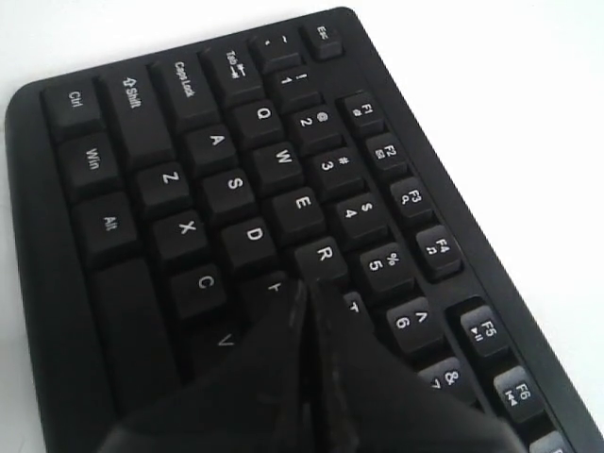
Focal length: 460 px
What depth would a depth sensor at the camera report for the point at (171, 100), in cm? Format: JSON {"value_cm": 16.5}
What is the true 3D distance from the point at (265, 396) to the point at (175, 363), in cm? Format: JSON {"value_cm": 7.5}
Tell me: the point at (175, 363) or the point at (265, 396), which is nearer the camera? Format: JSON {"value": "point at (265, 396)"}
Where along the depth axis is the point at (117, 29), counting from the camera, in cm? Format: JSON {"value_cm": 20.1}
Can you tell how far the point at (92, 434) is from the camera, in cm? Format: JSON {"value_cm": 12.5}
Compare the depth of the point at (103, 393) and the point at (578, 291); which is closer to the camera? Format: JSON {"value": "point at (103, 393)"}
